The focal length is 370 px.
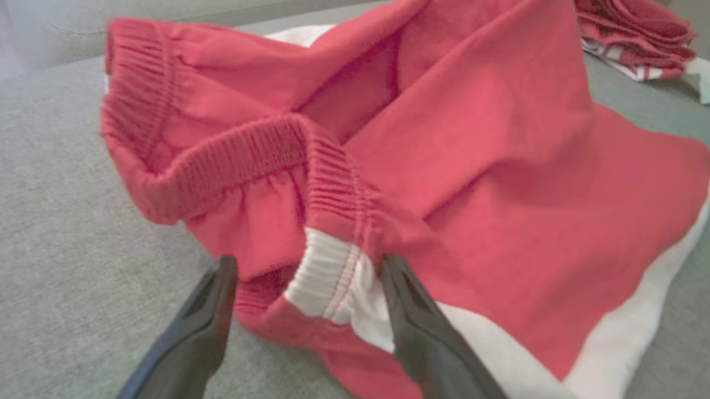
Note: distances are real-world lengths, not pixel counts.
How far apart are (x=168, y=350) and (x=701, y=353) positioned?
191 millimetres

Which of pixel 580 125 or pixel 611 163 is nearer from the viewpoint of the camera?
pixel 580 125

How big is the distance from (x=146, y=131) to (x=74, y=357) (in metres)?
0.073

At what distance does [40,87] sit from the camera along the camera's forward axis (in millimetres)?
215

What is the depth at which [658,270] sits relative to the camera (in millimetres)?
157

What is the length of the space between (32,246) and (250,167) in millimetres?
92

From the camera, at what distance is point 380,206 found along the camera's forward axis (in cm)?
11.3

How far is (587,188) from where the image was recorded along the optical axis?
0.186m

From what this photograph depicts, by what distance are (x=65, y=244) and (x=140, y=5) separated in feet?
1.378

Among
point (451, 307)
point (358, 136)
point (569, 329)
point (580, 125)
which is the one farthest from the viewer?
point (580, 125)

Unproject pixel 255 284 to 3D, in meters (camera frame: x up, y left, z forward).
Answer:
(-0.027, 0.032, 0.113)

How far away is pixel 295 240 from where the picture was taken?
0.109 m

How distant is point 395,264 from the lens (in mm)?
100

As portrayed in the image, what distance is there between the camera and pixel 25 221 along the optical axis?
128 mm

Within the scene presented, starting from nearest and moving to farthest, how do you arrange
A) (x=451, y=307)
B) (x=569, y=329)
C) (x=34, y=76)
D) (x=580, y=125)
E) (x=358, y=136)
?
1. (x=451, y=307)
2. (x=569, y=329)
3. (x=358, y=136)
4. (x=580, y=125)
5. (x=34, y=76)

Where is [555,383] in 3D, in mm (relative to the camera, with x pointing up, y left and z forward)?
(-49, -53, 99)

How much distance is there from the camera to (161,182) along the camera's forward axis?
0.099m

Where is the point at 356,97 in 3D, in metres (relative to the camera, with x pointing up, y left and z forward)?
(0.045, 0.000, 0.171)

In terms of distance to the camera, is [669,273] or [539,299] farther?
[669,273]

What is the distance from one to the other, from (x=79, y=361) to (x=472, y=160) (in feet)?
0.492

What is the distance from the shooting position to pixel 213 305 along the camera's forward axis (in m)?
0.078

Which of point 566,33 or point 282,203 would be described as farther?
point 566,33
